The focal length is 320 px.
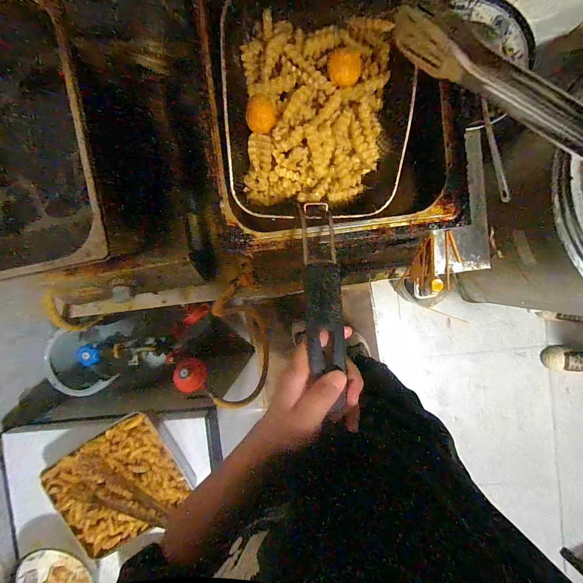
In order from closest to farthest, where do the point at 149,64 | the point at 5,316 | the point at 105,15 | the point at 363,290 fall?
the point at 105,15 → the point at 149,64 → the point at 5,316 → the point at 363,290

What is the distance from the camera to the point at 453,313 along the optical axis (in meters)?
1.379

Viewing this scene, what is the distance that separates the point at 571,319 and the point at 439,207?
1419 mm

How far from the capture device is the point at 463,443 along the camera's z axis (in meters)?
1.512

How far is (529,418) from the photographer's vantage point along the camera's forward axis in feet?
4.863

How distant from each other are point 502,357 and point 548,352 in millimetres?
198

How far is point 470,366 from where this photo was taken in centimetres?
146.1

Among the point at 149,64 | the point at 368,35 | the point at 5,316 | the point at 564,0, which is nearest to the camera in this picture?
the point at 368,35

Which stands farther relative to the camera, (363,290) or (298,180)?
(363,290)

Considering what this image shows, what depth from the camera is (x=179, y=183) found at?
24.06 inches

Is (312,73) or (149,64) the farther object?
(149,64)

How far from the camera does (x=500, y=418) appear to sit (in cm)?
150.1

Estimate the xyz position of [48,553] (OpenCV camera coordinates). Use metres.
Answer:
(-0.641, 0.691, 0.835)

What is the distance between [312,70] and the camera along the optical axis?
0.354 metres

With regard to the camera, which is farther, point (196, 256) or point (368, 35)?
point (196, 256)

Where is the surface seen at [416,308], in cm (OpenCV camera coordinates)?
(56.2, 7.8, 141.9)

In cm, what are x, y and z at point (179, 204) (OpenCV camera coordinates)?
(-22.2, -17.2, 62.6)

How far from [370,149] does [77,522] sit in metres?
1.012

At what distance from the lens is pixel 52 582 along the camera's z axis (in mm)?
837

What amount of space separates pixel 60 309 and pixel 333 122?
664mm

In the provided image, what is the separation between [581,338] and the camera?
4.348 ft

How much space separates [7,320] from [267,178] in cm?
92.9

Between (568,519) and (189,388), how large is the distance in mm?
2202
